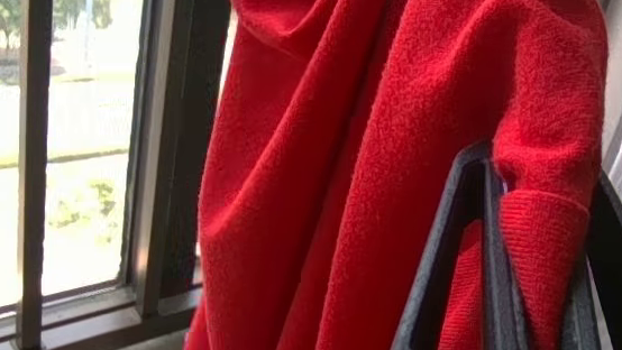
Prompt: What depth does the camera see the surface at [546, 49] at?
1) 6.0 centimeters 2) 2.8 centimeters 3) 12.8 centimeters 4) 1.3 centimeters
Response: 3) 12.8 centimeters

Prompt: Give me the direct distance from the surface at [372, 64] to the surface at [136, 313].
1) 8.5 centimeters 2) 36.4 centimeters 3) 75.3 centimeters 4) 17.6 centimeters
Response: 3) 75.3 centimeters

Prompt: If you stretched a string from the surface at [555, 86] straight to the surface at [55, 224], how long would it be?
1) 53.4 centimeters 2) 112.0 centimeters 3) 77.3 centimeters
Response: 3) 77.3 centimeters

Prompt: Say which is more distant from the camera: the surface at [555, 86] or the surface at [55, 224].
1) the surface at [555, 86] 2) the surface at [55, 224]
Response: 2) the surface at [55, 224]

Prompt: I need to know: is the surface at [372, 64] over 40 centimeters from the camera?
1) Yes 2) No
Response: 2) No

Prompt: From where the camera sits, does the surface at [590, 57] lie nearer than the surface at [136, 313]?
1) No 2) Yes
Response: 2) Yes

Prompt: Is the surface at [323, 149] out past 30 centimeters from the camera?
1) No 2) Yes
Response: 1) No

